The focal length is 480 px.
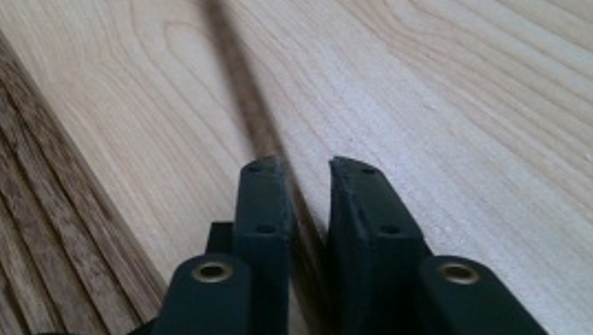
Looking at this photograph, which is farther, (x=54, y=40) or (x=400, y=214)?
(x=54, y=40)

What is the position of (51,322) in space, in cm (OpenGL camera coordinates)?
(-5.4, -3.4, -10.1)

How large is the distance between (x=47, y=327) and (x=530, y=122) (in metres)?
0.126

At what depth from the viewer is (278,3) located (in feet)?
0.496

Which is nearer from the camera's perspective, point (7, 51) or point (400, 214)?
point (400, 214)

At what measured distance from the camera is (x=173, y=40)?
0.144 m

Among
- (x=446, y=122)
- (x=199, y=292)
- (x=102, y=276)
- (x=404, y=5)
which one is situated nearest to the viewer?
(x=199, y=292)

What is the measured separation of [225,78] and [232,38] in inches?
0.60

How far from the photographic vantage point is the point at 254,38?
5.66 inches

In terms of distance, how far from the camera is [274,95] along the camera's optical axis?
0.133 metres

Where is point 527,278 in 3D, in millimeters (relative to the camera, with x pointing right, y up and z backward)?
(50, -24, -107)

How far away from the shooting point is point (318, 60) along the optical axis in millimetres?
139

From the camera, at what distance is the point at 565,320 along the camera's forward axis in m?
0.102

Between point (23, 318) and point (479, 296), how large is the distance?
95mm

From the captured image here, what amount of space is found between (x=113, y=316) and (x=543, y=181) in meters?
0.105

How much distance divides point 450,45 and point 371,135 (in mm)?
39

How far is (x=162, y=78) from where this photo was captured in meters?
0.137

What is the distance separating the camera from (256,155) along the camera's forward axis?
4.87 inches

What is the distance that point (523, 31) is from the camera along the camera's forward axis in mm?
143

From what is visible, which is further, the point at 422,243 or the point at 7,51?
the point at 7,51

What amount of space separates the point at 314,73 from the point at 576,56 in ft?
0.239

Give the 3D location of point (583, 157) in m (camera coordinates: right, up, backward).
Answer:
(0.070, 0.002, -0.122)

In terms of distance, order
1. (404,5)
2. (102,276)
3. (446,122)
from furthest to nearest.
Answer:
(404,5)
(446,122)
(102,276)
